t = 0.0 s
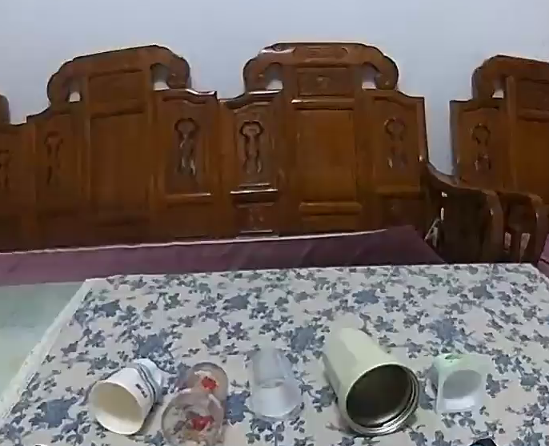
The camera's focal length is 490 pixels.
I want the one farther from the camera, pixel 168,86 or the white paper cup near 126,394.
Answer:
pixel 168,86
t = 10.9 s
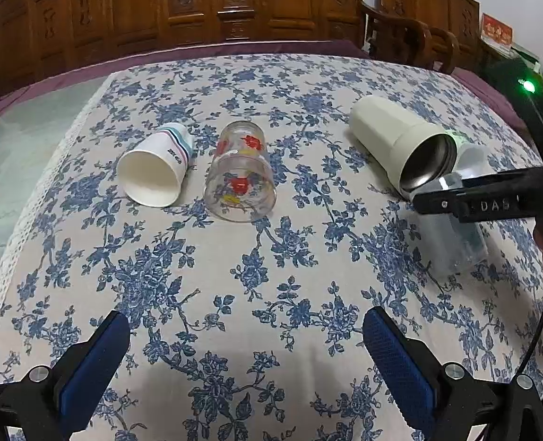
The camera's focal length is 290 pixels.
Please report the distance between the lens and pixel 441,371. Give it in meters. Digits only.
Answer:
0.07
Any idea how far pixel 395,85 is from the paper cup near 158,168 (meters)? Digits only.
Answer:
0.56
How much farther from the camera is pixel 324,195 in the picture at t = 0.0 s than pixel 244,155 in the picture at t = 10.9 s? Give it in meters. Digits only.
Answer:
1.39
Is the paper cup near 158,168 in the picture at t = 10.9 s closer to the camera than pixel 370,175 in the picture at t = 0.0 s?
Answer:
yep
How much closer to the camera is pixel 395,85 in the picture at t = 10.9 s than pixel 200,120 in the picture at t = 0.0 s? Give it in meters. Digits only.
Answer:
1.07
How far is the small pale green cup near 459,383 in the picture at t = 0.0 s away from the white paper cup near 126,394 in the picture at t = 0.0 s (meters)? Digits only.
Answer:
0.39
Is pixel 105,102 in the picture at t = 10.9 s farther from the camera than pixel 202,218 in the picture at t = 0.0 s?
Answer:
nope
